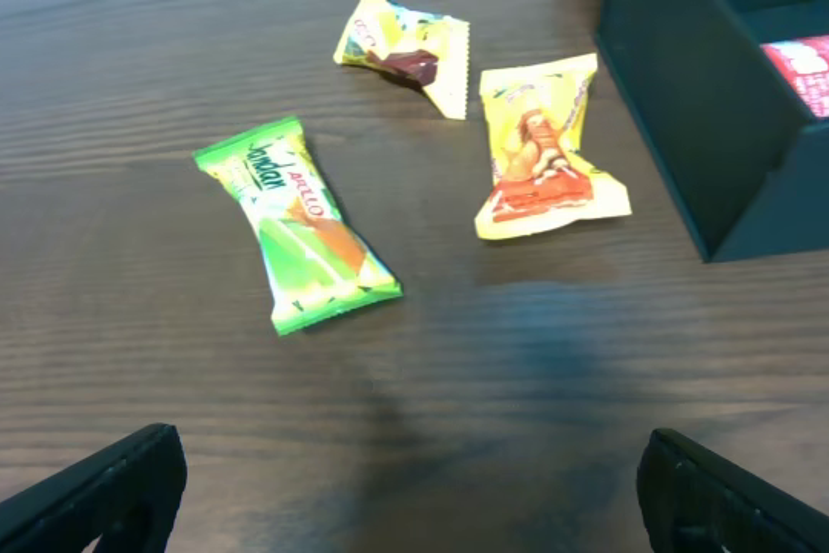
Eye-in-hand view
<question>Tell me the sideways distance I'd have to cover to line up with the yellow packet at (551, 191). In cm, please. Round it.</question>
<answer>right 6</answer>
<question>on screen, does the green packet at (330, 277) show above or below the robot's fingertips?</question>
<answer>above</answer>
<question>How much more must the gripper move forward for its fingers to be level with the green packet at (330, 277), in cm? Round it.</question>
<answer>12</answer>
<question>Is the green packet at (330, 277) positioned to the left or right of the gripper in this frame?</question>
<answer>left</answer>
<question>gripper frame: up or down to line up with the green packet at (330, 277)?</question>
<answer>down</answer>
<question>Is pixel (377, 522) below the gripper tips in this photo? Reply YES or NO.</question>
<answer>YES</answer>
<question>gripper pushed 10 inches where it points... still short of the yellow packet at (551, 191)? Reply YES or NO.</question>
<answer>NO</answer>
